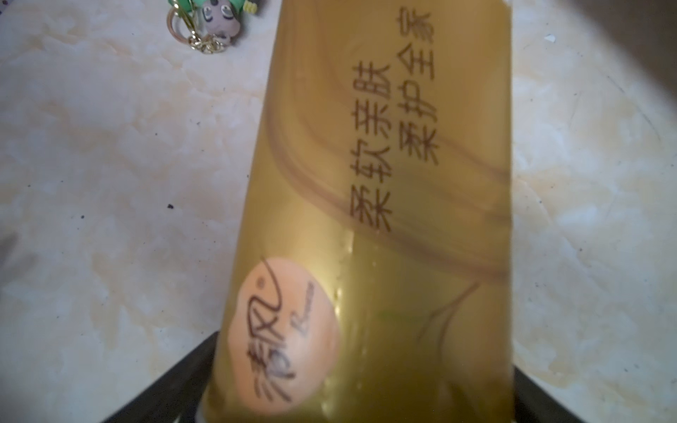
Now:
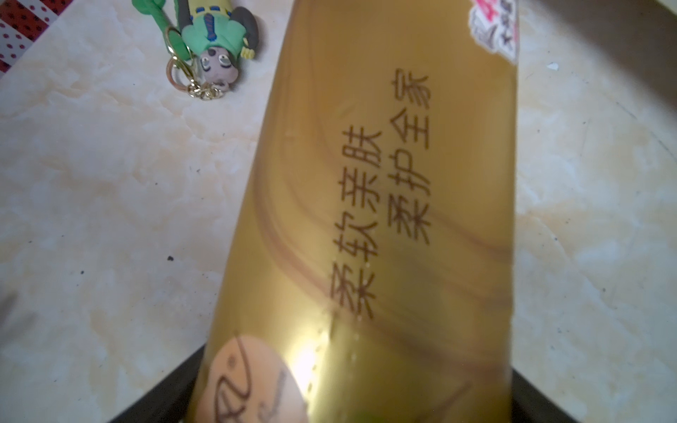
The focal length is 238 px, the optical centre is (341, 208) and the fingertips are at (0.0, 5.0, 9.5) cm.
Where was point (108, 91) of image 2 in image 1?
[105, 39]
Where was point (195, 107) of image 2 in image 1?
[196, 60]
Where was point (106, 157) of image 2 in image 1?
[105, 106]
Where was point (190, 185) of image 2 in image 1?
[190, 137]
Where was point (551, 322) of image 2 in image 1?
[530, 276]
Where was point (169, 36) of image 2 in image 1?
out of view
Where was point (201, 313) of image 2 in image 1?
[200, 258]
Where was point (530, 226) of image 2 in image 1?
[518, 189]
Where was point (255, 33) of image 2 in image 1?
out of view
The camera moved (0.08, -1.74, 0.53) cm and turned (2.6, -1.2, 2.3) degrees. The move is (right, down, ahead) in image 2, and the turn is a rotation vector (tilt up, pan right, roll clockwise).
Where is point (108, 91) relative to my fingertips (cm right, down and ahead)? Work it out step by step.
Same point in image 1: (105, 39)
Lens distortion: small, but non-square pixels can throw off triangulation
Depth ≈ 15.9 cm
Right of the camera ≈ -15.7 cm
Down from the camera ≈ -7.4 cm
From the fingertips = (right, down, depth) − fingertips = (-15.7, -7.4, 15.9) − (0.0, 5.0, 9.5) = (-15.7, -12.4, 6.4) cm
Between the fingers? no
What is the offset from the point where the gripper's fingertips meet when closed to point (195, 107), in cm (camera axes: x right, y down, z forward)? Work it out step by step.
Same point in image 1: (196, 60)
Lens distortion: small, but non-square pixels can throw off triangulation
Depth ≈ 15.4 cm
Right of the camera ≈ -9.4 cm
Down from the camera ≈ -6.2 cm
From the fingertips = (right, down, depth) − fingertips = (-9.4, -6.2, 15.4) − (0.0, 5.0, 9.5) = (-9.4, -11.2, 5.9) cm
Between the fingers? no
